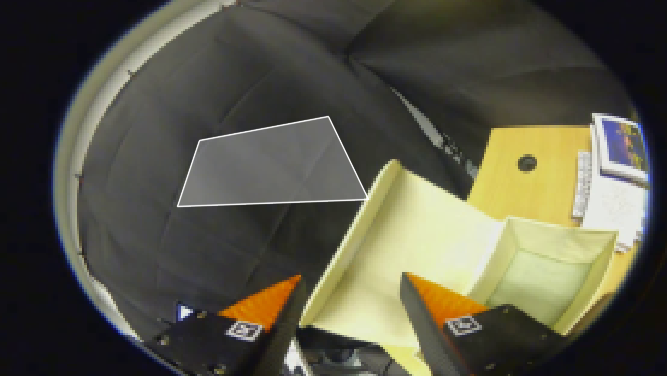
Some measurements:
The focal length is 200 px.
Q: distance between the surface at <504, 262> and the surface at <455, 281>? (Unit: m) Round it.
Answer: 0.13 m.
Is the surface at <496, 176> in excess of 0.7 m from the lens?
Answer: No.
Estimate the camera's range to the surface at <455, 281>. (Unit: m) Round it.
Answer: 0.20 m.
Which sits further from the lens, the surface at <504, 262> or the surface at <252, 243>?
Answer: The surface at <252, 243>.
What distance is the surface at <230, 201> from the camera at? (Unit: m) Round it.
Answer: 0.59 m.
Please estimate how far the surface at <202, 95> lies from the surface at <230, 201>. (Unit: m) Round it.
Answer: 0.43 m.
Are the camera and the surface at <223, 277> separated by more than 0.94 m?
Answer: No.
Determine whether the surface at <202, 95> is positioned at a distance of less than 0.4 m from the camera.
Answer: No.
